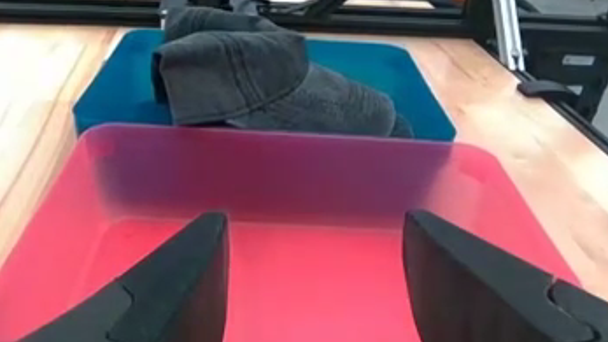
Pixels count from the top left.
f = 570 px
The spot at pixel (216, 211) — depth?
approx. 379 mm
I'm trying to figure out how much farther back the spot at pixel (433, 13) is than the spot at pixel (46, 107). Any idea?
approx. 310 mm
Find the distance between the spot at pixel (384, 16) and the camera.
approx. 790 mm
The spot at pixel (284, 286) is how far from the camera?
approx. 337 mm
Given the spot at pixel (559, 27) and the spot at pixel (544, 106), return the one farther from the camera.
the spot at pixel (559, 27)
